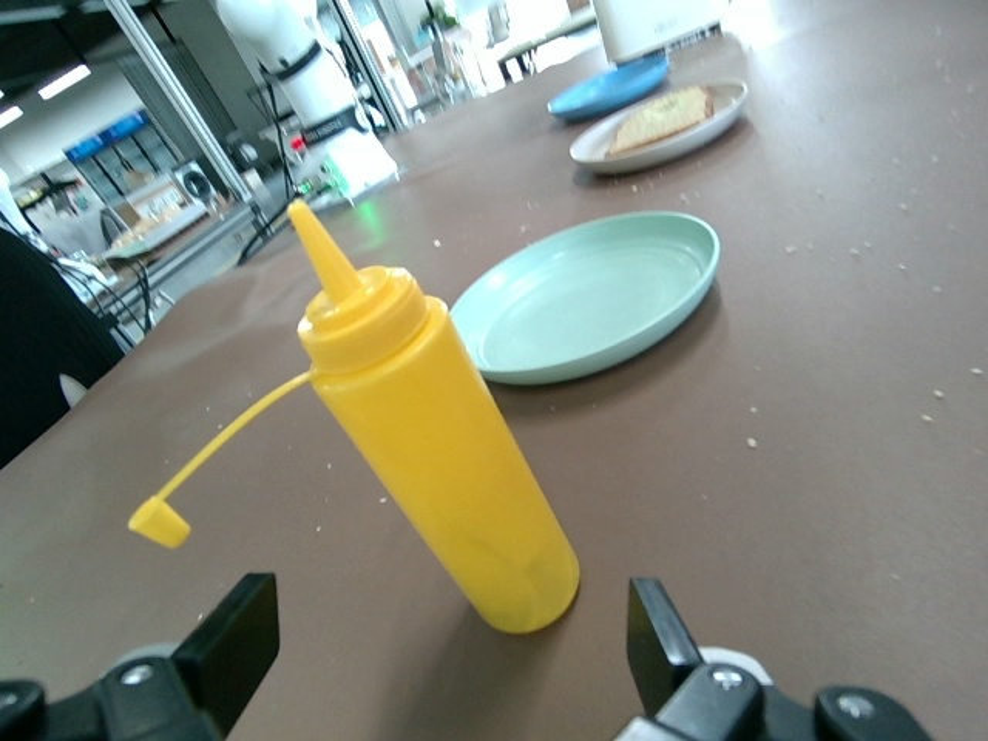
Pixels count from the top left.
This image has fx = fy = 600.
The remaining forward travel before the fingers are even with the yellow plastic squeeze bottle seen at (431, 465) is 2.4 cm.
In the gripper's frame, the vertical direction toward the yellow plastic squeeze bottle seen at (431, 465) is up.
